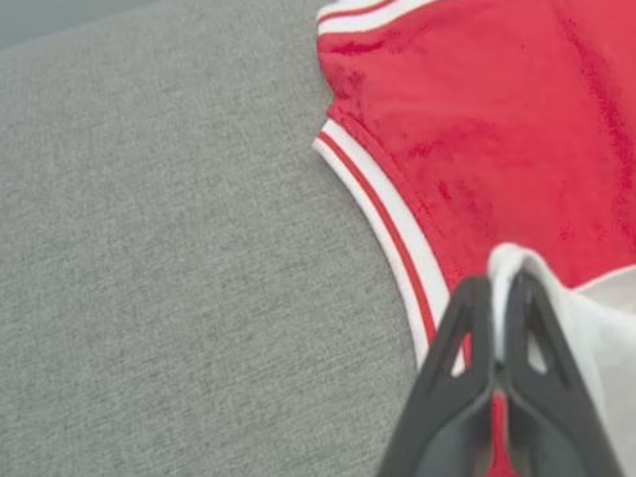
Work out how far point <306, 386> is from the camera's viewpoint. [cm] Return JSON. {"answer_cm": 21.0}
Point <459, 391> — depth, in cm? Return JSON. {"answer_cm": 7.6}
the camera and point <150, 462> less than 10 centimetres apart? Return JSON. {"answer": false}
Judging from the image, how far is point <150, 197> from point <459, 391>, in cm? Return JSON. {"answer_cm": 21.6}
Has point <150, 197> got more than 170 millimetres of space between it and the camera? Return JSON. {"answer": true}
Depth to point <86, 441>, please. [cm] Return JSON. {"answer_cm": 22.1}
